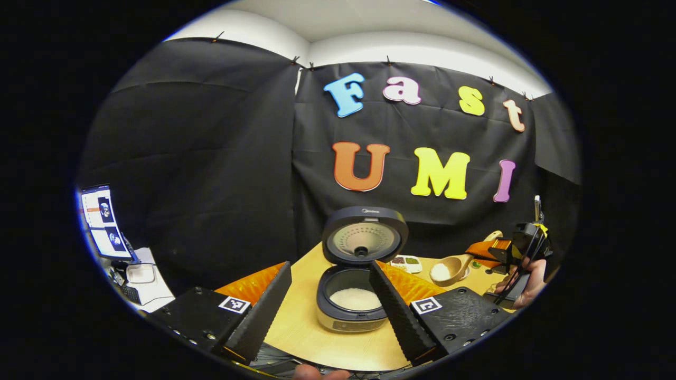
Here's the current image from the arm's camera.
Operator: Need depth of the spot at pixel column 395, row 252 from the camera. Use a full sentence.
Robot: The range from the camera to the spot at pixel column 395, row 252 is 0.420 m.
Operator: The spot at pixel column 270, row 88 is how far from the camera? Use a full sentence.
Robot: The depth at the spot at pixel column 270, row 88 is 0.748 m.
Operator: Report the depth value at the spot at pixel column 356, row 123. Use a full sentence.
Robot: The camera is separated from the spot at pixel column 356, row 123 by 0.895 m.
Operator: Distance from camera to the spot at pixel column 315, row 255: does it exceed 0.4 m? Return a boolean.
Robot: true
